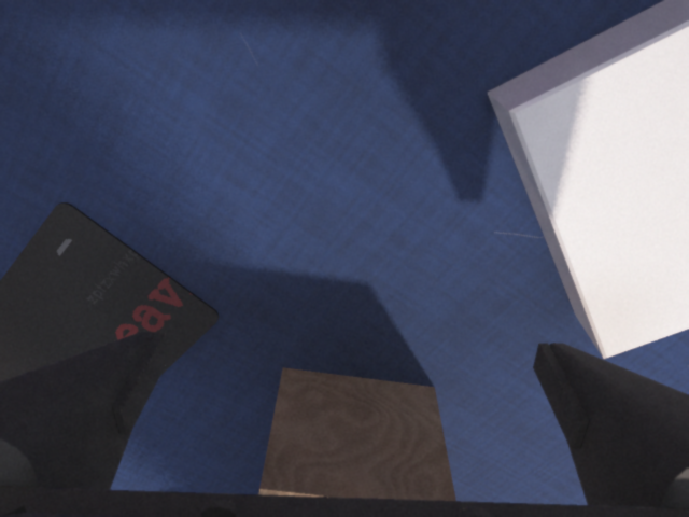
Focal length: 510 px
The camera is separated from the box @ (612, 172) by 0.107 m.
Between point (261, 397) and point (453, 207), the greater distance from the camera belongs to point (261, 397).
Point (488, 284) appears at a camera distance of 0.145 m.
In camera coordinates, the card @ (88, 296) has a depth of 0.149 m.
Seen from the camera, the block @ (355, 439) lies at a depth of 0.141 m.
